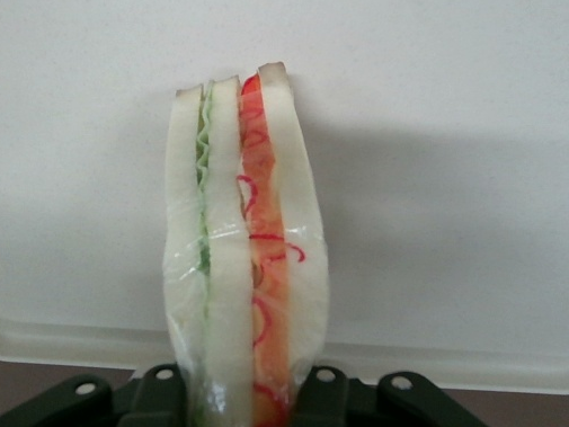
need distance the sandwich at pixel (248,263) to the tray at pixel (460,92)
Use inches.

~5.2 inches.

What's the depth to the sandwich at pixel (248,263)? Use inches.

~5.5 inches.

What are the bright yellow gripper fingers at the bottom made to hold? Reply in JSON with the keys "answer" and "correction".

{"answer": null, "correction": "The gripper fingers at the bottom are black, not bright yellow, and the photo doesn't show what they were made to hold."}

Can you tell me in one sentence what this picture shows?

A sandwich-like item with white, green and red-orange layers, wrapped in clear plastic, stands between black gripper fingers in front of a plain white surface.

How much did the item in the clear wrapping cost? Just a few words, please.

Can't tell from the photo.

